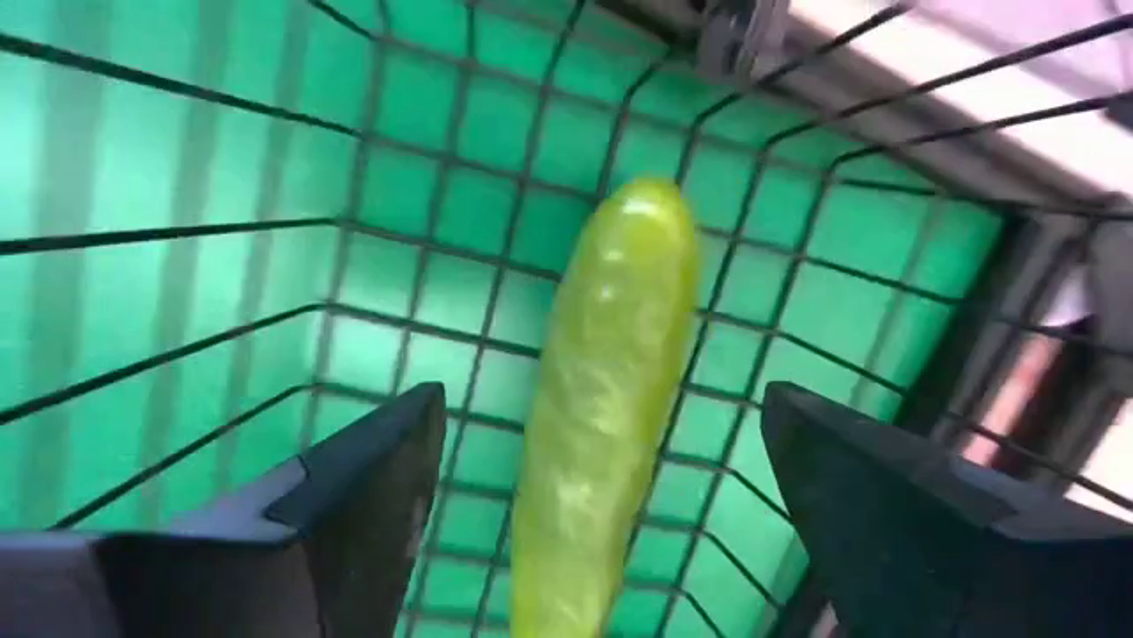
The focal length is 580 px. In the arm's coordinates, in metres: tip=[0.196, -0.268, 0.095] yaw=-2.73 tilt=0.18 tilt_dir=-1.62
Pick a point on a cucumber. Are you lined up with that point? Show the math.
Cucumber: at (602, 408)
Spot straight below the gripper: (583, 340)
Gap right in the picture ≈ 0.006 m
Gap up in the picture ≈ -0.020 m
Picture right, in the arm's axes = (cos(yaw), sin(yaw)) = (cos(-2.73), sin(-2.73)) = (-0.916, -0.400)
Picture up, in the arm's axes = (-sin(yaw), cos(yaw)) = (0.400, -0.916)
Move = gap right × picture right + gap up × picture up = 0.006 × (-0.916, -0.400) + (-0.020) × (0.400, -0.916) = (-0.013, 0.016) m
Target = tip + move = (0.196, -0.268) + (-0.013, 0.016) = (0.183, -0.252) m
Length of the move = √((-0.013)² + 0.016²) = 0.021 m
Lined up (within 0.02 m)? 0.021 ≥ 0.02, so no
